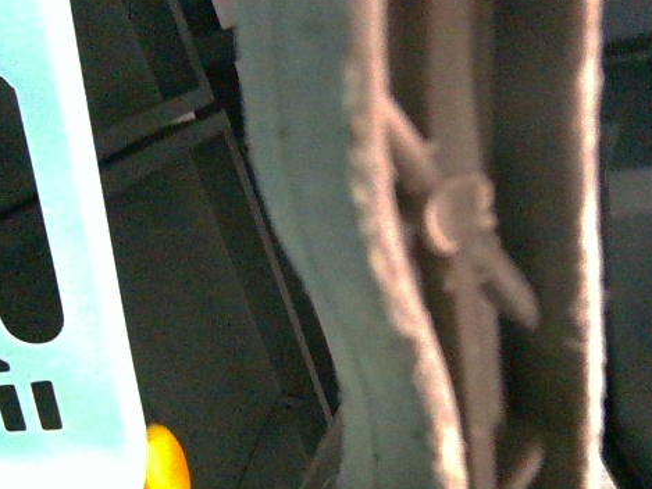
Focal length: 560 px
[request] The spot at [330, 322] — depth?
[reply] About 7.8 centimetres
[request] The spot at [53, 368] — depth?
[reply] About 22.2 centimetres
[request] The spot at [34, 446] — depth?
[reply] About 23.1 centimetres
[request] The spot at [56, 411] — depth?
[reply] About 23.1 centimetres
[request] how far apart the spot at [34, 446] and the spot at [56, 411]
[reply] About 1.8 centimetres
